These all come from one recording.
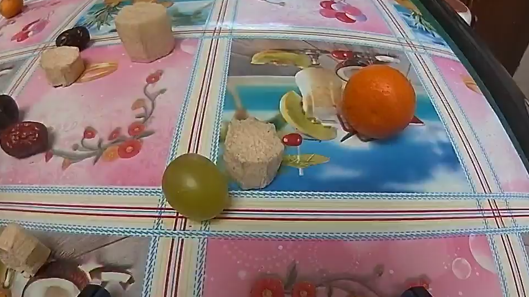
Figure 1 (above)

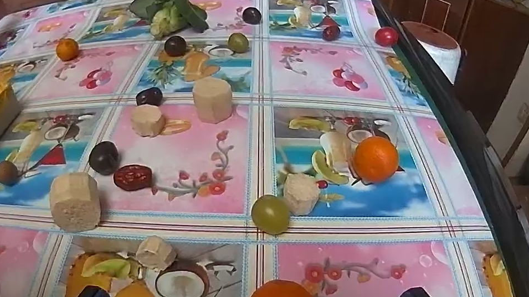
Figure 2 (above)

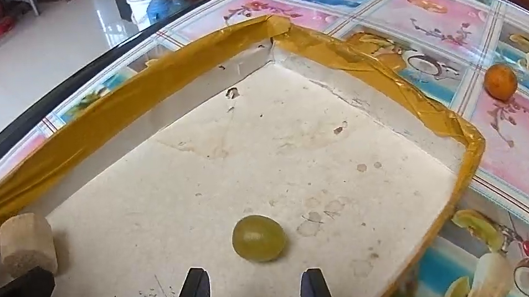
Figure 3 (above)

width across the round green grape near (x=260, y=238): 29 mm
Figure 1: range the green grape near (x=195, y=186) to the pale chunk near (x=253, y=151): 28 mm
